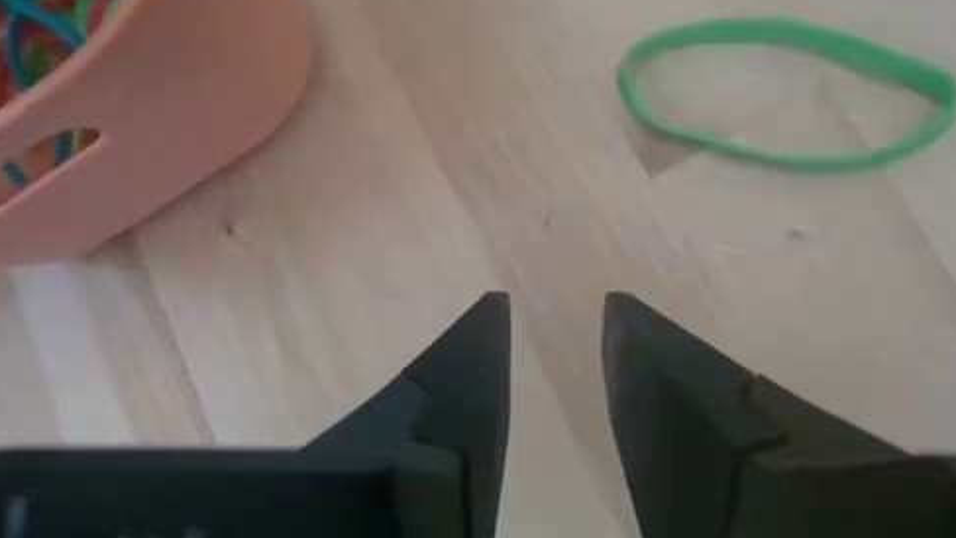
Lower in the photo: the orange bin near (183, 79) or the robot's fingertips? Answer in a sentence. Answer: In the photo, the robot's fingertips appear lower than the orange bin near (183, 79).
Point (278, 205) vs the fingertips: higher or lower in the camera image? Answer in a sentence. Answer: Point (278, 205) is higher in the camera image.
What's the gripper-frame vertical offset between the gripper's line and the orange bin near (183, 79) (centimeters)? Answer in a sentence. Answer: Relative to where the jaws point in the wrist view, the orange bin is 3.9 cm up.
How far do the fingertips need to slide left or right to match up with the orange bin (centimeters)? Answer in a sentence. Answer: The side-to-side move that centers the gripper on the orange bin is 7.3 cm to the left.
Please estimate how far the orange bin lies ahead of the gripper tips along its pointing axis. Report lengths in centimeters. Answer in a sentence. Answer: The forward offset of the orange bin from the gripper's fingertips along the gripper's pointing direction is 3.4 cm.
